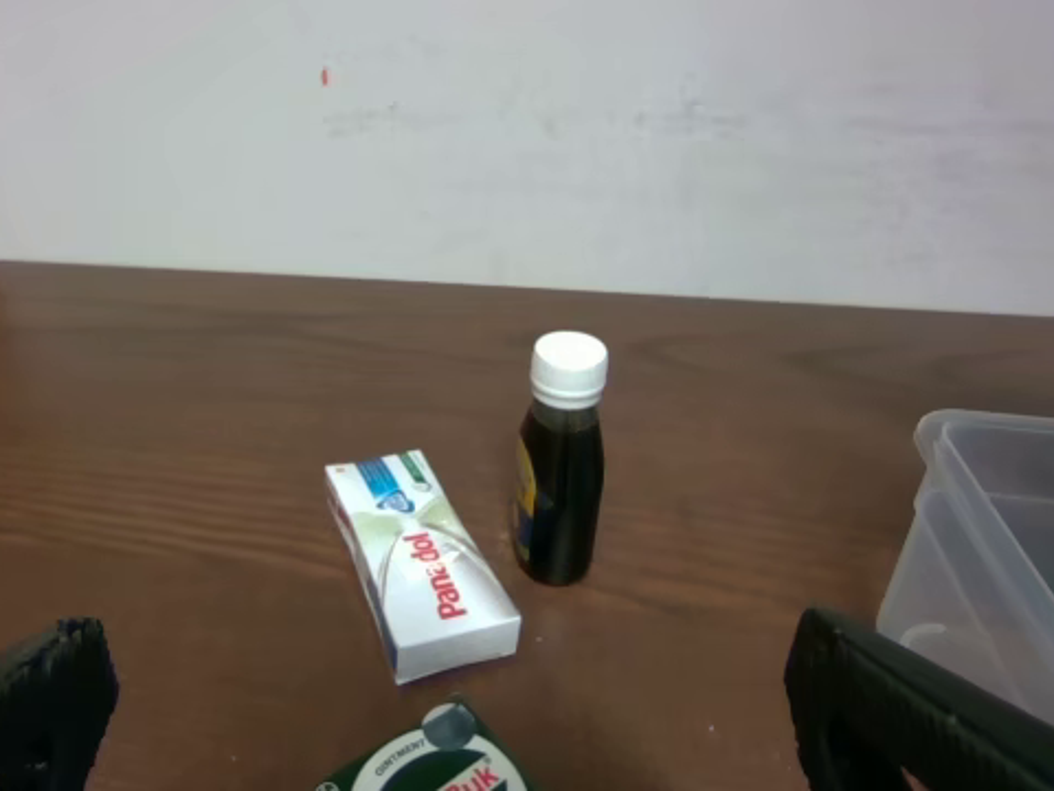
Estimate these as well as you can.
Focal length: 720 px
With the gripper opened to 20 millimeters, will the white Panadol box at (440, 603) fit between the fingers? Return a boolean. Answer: false
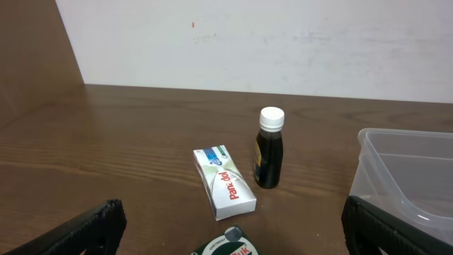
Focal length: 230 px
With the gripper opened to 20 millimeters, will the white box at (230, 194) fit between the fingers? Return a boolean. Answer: false
